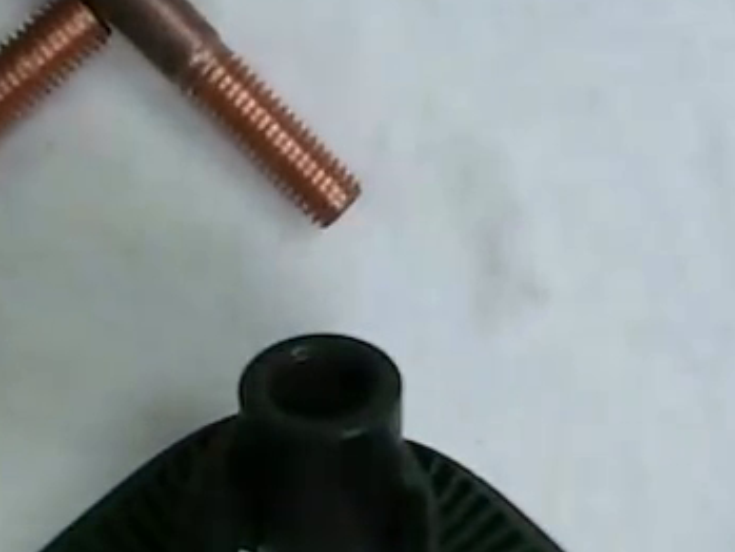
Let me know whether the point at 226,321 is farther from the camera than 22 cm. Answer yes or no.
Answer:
no
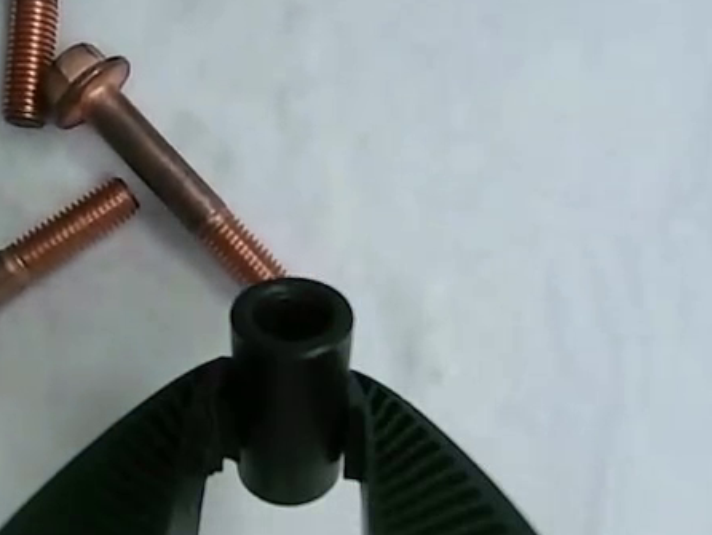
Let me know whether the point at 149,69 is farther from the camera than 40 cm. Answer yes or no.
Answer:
no
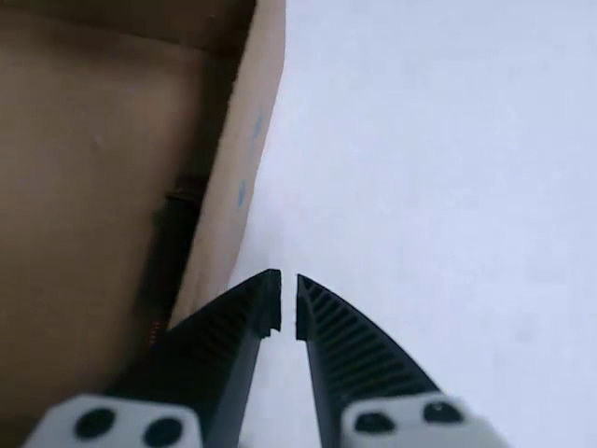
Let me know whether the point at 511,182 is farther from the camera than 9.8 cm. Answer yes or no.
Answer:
yes
